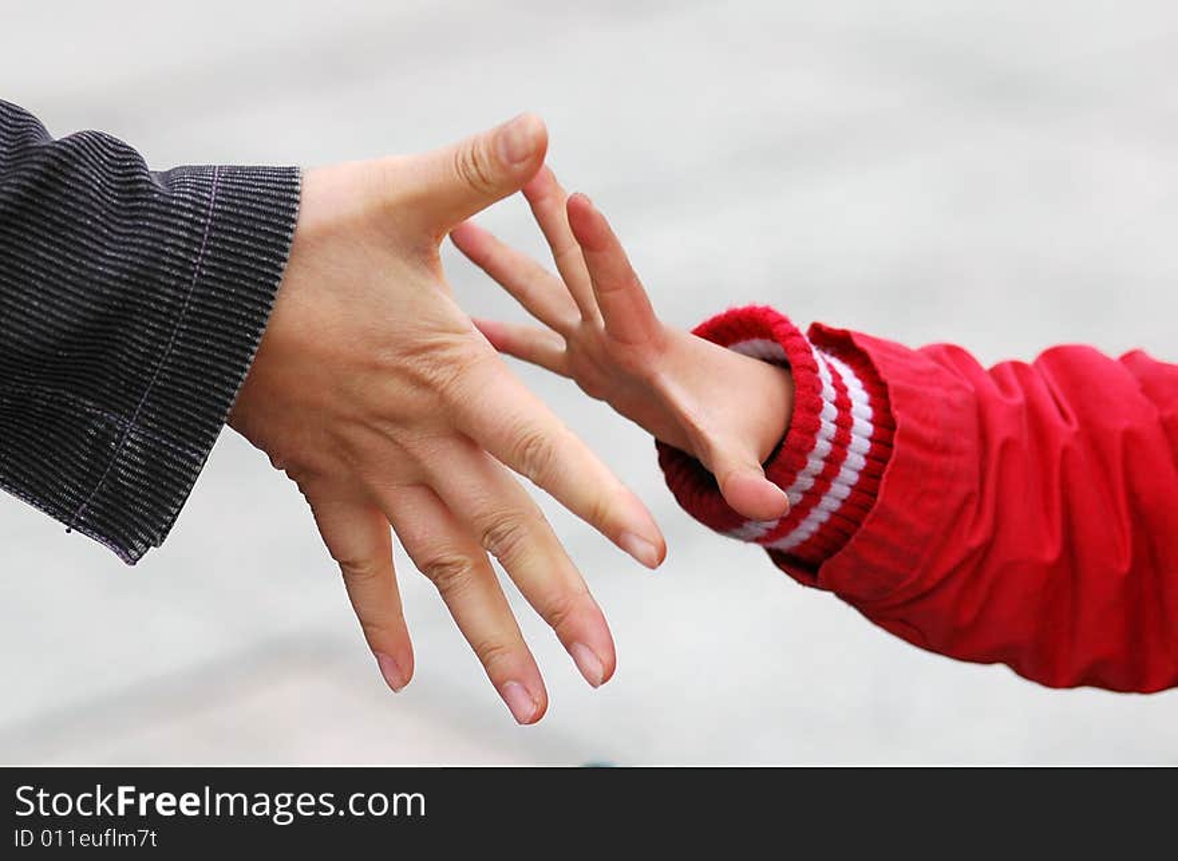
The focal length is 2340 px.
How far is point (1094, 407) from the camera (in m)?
0.75
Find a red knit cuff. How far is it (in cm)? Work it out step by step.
Location: (809, 447)
Opposite edges: (793, 573), (803, 335)
Size in pixels = sqrt((803 - 793)^2 + (573 - 335)^2) = 238 px
Real size ≈ 7.5 cm
Distance from the camera = focal length * real size / size in pixels = 2340 * 7.5 / 238 = 73.7 cm
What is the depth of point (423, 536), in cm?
73.5
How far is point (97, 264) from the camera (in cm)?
67.6
